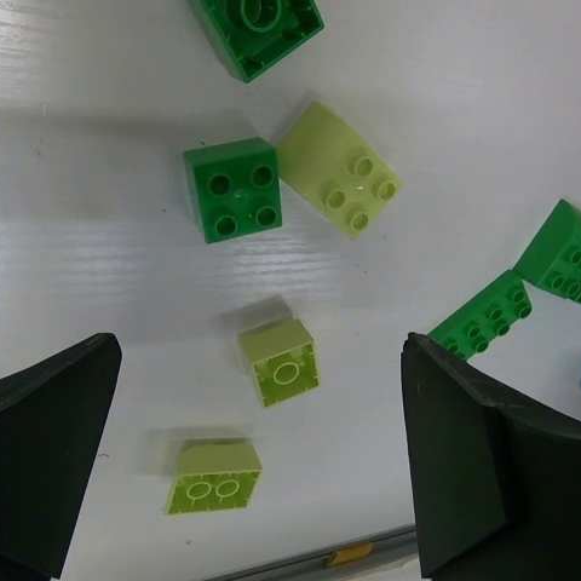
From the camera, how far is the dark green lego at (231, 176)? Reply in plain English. The camera's distance to the dark green lego at (231, 176) comes out to 0.17 meters.
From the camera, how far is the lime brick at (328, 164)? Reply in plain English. The camera's distance to the lime brick at (328, 164) comes out to 0.18 meters.
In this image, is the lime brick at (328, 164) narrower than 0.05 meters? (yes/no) Yes.
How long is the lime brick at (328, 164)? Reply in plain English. The actual length of the lime brick at (328, 164) is close to 0.05 meters.
